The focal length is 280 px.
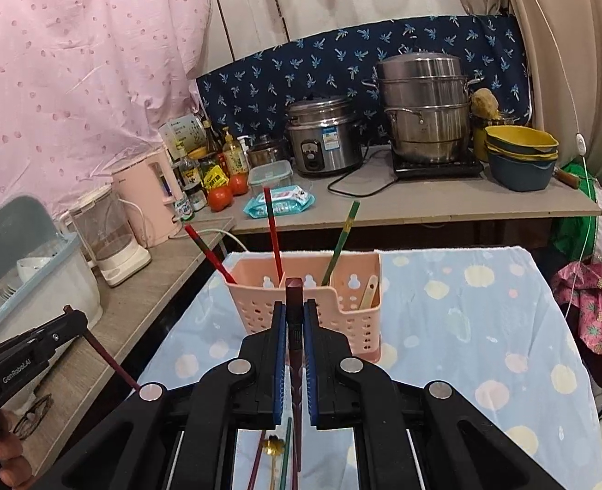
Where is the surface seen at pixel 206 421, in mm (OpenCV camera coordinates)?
(-22, 41, 55)

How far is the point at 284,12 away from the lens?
0.963 meters

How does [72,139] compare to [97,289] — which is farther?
[72,139]

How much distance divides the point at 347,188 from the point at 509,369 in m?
0.668

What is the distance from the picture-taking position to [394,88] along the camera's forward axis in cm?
69.3

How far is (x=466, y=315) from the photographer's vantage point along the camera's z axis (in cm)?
38.5

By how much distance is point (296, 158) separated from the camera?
970 millimetres

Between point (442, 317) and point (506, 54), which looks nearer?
point (442, 317)

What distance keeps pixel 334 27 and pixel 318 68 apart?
0.236 meters

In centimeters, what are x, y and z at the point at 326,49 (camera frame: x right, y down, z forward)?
(10.3, -76.8, 93.8)

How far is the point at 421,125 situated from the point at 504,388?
67.7 cm

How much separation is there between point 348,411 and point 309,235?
0.682 meters

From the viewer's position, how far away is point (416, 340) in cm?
37.5

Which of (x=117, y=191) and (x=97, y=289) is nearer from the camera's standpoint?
(x=97, y=289)

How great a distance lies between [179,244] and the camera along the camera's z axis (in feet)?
2.342

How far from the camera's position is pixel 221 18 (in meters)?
1.020

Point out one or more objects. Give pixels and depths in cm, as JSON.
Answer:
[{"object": "pink perforated utensil basket", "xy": [354, 313], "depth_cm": 32.1}, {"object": "back counter", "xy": [432, 202], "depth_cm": 66.4}, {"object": "green chopstick", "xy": [283, 470], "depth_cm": 25.3}]

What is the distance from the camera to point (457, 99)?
64.0cm
